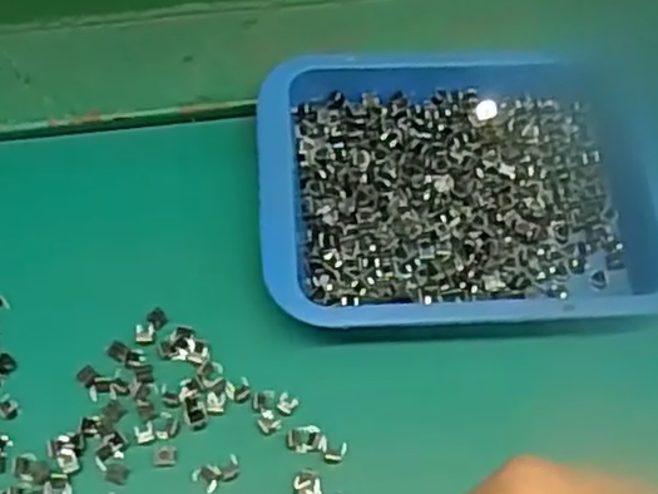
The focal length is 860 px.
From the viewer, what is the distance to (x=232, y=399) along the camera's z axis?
30.4 cm

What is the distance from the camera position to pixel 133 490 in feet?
0.947

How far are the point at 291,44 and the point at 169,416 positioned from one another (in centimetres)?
16.8

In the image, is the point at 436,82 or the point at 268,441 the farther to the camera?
the point at 436,82

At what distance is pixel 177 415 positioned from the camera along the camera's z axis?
301mm

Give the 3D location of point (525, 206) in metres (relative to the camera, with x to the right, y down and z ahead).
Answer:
(0.078, -0.016, 0.341)

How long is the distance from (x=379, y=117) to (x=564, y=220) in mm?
85

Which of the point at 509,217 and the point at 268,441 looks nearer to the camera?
the point at 268,441

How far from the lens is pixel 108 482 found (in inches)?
11.39

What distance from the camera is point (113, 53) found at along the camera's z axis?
0.361m

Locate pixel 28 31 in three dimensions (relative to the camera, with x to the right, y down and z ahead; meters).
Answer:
(-0.129, -0.092, 0.371)

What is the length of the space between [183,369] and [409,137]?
0.129 m

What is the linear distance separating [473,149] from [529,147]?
0.024 meters

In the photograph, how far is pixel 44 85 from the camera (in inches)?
14.07

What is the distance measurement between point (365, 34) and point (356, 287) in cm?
12.0

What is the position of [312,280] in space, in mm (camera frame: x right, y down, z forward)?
(-6, 13, 322)

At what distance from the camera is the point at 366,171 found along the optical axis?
341 millimetres

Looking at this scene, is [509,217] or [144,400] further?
[509,217]

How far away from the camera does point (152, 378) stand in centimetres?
30.7

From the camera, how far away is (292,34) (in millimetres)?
374

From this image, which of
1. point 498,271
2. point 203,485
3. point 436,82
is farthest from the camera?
point 436,82

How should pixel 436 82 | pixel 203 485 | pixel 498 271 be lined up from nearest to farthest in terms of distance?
pixel 203 485 < pixel 498 271 < pixel 436 82

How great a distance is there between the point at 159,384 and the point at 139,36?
152 millimetres
